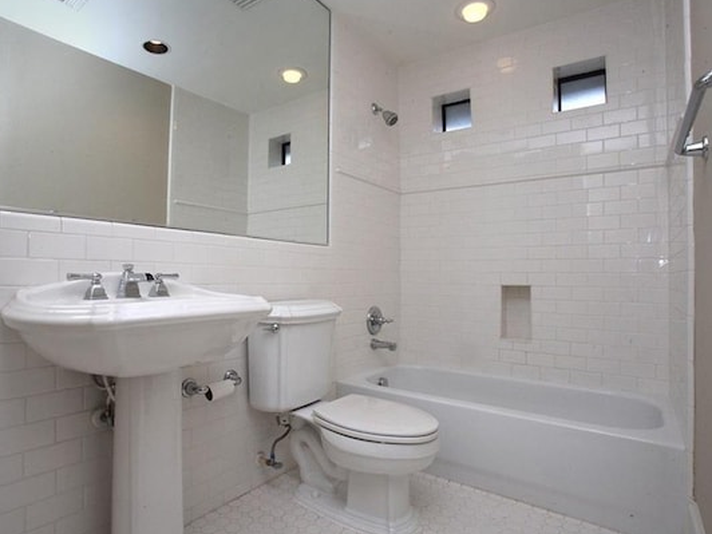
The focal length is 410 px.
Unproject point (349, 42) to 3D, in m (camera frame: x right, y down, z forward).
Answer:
(-0.04, -1.34, 2.44)

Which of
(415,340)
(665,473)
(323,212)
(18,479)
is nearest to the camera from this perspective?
(18,479)

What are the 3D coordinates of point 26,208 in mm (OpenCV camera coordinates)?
(-981, -175, 1161)

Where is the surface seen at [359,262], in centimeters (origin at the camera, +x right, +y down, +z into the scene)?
(2, -2, 245)

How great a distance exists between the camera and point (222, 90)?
2.00 m

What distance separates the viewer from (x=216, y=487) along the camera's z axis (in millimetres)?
1613

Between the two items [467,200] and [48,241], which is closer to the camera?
[48,241]

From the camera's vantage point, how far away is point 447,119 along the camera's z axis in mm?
2863

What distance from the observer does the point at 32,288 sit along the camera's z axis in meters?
1.08

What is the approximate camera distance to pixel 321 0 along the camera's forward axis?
221 cm

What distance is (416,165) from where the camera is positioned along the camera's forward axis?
2814mm

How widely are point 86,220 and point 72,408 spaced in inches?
23.0

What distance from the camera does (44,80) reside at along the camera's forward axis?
1.33m

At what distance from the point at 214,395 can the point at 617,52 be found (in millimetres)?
2603

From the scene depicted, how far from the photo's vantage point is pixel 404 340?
111 inches

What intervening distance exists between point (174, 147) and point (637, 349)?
2.45m

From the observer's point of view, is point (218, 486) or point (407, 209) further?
point (407, 209)

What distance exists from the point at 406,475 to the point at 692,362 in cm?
108

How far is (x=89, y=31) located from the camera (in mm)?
1476

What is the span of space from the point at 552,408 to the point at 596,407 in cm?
20

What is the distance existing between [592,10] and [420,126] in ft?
3.53

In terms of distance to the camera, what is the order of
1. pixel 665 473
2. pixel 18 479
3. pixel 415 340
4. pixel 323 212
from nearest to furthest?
1. pixel 18 479
2. pixel 665 473
3. pixel 323 212
4. pixel 415 340
